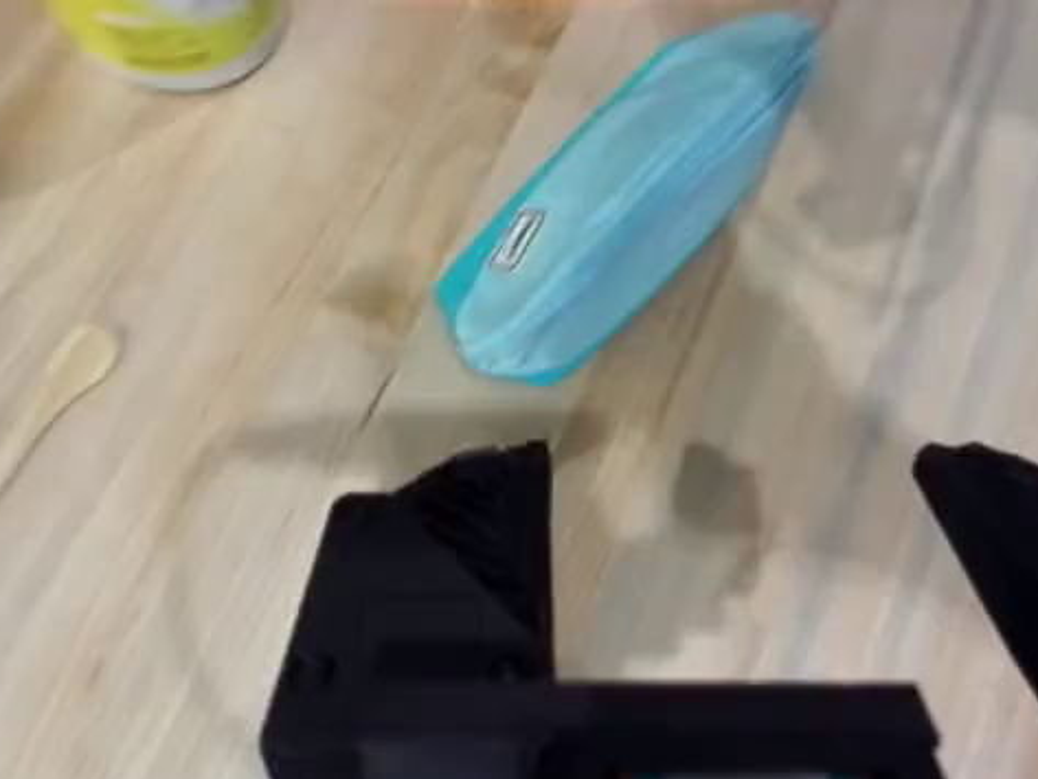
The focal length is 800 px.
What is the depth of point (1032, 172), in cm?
47.6
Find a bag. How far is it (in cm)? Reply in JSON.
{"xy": [652, 174], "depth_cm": 33.0}
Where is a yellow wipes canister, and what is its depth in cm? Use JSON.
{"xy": [183, 44], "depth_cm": 36.7}
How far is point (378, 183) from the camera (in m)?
0.412
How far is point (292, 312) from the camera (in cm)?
39.5
